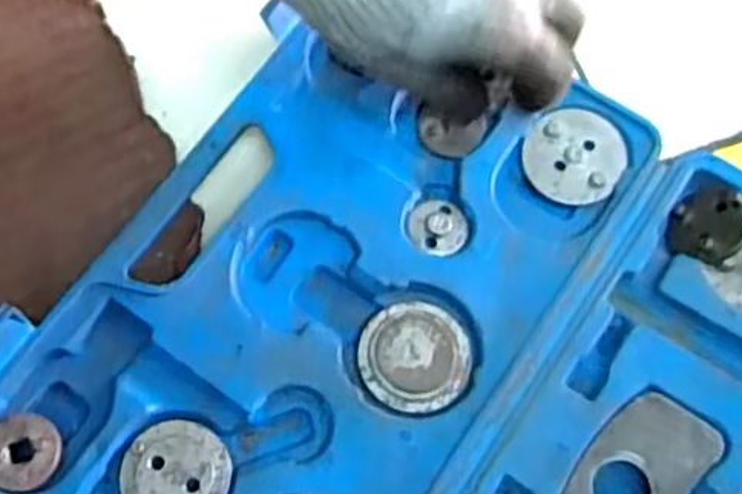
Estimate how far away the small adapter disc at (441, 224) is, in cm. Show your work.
Opposite edges: (405, 227), (470, 227)
Physical span: about 3.3 cm
Apparent span = 470 - 405 = 65 px
Focal length: about 900 px
Distance from the camera = focal length * physical span / apparent span = 900 * 3.3 / 65 = 45.7 cm
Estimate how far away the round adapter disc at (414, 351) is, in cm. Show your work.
Opposite edges: (355, 357), (474, 357)
Physical span: about 5.7 cm
Apparent span = 474 - 355 = 119 px
Distance from the camera = focal length * physical span / apparent span = 900 * 5.7 / 119 = 43.1 cm
